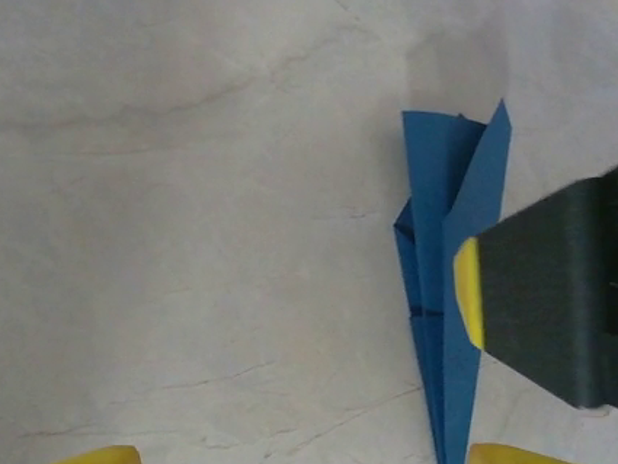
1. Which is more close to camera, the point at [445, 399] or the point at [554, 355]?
The point at [554, 355].
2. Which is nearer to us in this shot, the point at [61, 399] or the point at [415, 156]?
The point at [61, 399].
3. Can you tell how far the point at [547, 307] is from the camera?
Around 0.152 m.
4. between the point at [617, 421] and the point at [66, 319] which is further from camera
The point at [617, 421].
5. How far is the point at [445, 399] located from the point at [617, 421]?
Around 0.125 m.
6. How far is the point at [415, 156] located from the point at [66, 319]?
Around 0.172 m.
